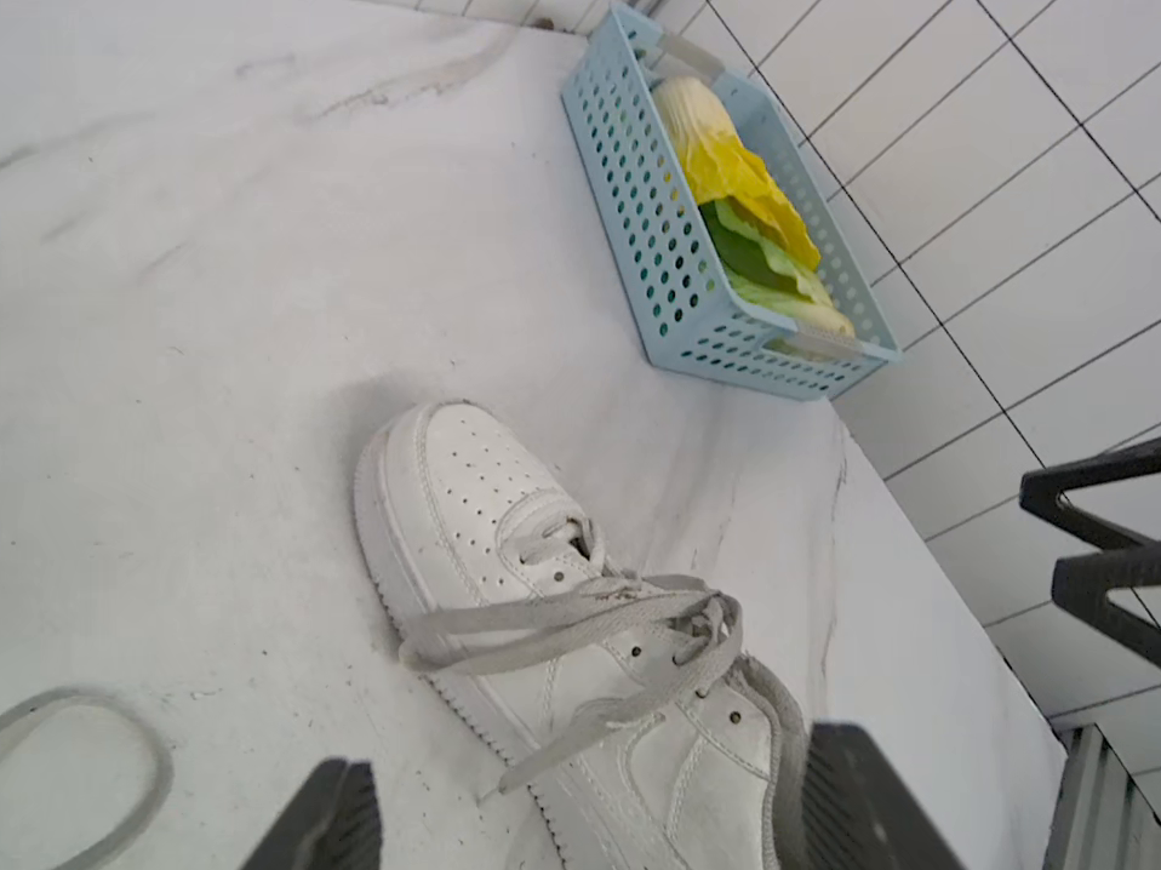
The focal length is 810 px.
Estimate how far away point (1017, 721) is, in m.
0.605
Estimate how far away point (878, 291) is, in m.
0.703
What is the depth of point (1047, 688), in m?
0.667
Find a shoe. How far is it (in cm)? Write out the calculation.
Position in the image: (590, 663)
Edges: (510, 789), (739, 648)
Size in pixels = √((739 - 510)² + (789 - 648)²) = 269 px
Actual size ≈ 9.8 cm
Depth = focal length × actual size / size in pixels = 810 × 9.8 / 269 = 29.5 cm
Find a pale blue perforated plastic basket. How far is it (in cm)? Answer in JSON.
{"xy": [711, 335], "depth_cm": 51.7}
